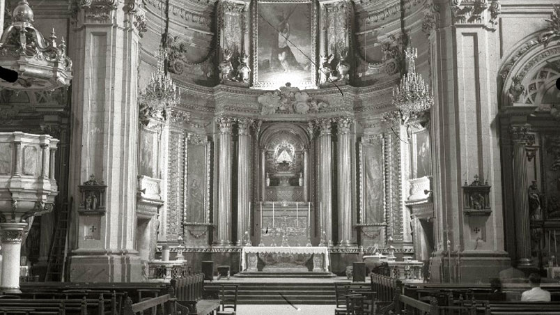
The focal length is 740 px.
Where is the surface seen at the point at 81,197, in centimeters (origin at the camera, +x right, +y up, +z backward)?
(-455, -92, -1692)

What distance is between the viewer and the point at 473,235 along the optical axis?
56.3 feet

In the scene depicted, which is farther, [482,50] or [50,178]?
[482,50]

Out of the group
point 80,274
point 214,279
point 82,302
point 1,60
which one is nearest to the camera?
point 82,302

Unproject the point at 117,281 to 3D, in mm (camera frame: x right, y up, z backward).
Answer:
(-3649, -2789, -16594)

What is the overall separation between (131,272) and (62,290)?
5.54 m

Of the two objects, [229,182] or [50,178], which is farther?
[229,182]

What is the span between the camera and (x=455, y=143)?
1745 cm

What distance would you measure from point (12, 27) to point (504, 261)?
11.6 metres

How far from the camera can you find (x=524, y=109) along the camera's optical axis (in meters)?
17.5

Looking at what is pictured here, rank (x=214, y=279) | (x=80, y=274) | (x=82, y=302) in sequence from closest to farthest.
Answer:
1. (x=82, y=302)
2. (x=80, y=274)
3. (x=214, y=279)

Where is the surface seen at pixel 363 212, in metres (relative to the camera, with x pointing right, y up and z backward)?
(2.74, -1.78, -24.12)

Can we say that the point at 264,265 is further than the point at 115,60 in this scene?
Yes

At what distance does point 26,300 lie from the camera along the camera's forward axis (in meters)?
8.88

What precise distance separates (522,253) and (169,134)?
36.4 ft

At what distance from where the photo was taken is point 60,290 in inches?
459

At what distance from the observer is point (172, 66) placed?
76.6 feet

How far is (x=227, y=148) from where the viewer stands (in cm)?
2425

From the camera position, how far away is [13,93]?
58.5 feet

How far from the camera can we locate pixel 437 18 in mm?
18125

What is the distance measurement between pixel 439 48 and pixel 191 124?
367 inches

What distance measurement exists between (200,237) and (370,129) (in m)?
6.60

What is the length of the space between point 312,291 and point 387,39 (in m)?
9.37
